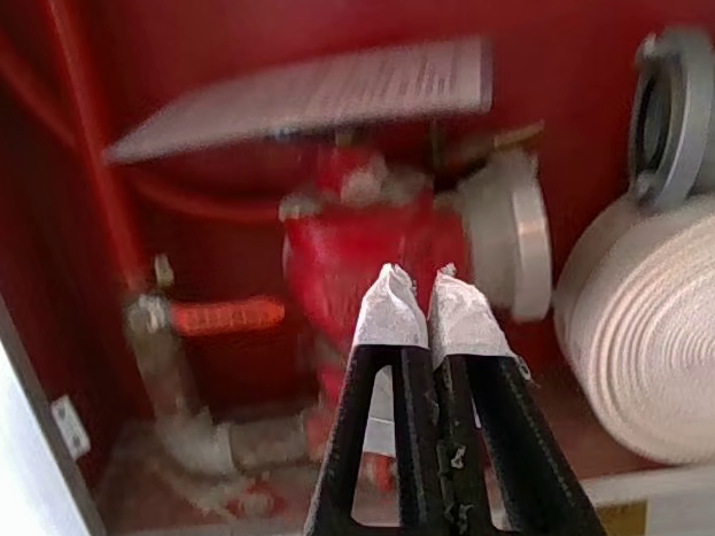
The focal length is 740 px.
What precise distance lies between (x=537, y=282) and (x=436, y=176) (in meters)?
0.104

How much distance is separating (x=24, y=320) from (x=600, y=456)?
37.9 centimetres

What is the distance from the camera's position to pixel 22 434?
0.429 m

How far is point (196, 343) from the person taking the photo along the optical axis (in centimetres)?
58.9

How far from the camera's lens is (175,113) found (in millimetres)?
450

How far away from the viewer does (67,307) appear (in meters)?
0.553

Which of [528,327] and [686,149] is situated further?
[528,327]

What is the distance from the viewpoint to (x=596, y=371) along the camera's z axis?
453 millimetres

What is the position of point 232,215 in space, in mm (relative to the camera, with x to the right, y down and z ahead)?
(-89, -37, 531)

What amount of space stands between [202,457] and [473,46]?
333 mm

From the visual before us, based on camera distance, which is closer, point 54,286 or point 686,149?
point 686,149

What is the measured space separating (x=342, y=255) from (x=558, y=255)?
0.636 feet

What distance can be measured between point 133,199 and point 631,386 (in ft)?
1.100

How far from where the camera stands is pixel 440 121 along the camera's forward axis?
1.619 ft

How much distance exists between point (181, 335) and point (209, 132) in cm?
17.0

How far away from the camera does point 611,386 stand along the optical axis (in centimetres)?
45.4

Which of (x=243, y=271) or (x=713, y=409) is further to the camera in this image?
(x=243, y=271)

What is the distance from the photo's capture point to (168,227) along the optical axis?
1.801 ft

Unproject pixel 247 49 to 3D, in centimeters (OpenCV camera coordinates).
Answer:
(-7.3, -14.3, 50.1)

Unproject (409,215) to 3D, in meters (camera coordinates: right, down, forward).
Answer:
(0.030, -0.030, 0.433)

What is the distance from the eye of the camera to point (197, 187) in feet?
1.775
